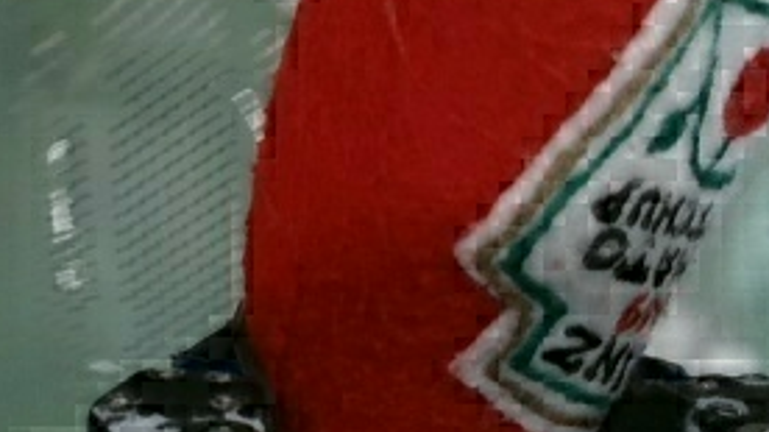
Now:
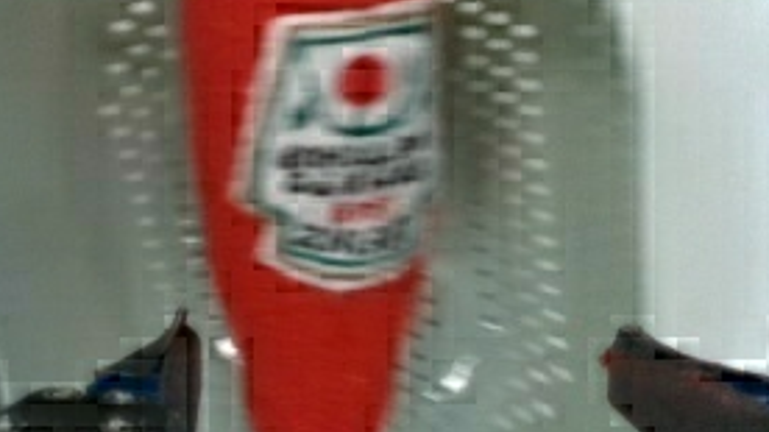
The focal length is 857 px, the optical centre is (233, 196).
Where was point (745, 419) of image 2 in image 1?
on the gripper
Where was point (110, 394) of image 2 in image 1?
on the gripper
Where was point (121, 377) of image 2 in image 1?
on the gripper
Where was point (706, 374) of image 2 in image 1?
on the gripper
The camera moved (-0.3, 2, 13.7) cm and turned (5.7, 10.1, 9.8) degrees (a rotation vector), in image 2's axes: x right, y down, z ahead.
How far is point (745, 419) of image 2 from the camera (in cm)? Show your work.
Match in image 1: it moves with the camera, so can't triangulate
Depth ≈ 12.7 cm
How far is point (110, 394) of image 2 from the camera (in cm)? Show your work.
Match in image 1: it moves with the camera, so can't triangulate
Depth ≈ 12.5 cm
